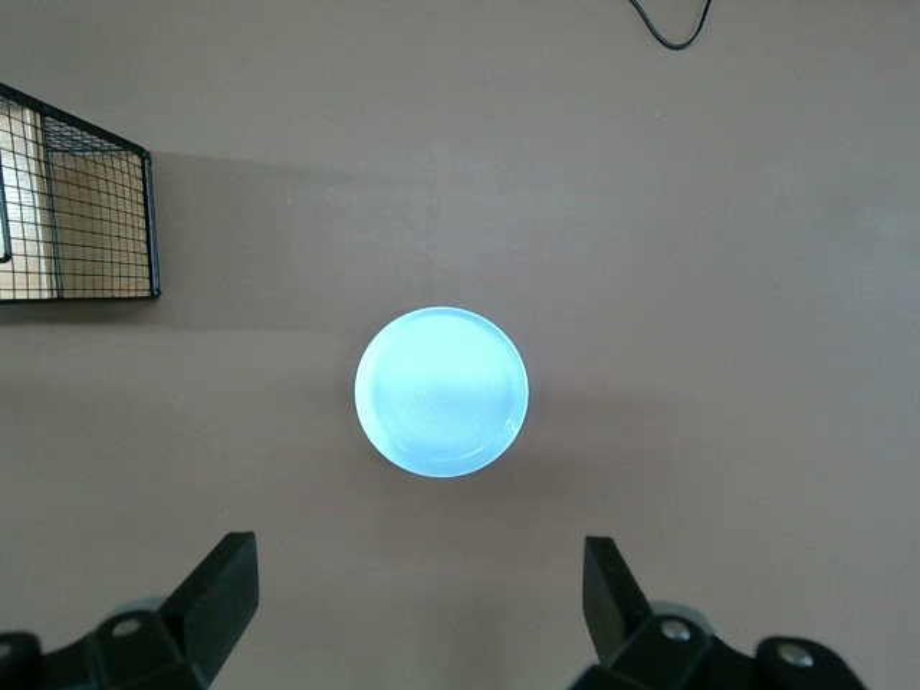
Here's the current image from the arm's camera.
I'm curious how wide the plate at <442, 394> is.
18.6 centimeters.
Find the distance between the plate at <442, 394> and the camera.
61.0 centimeters.
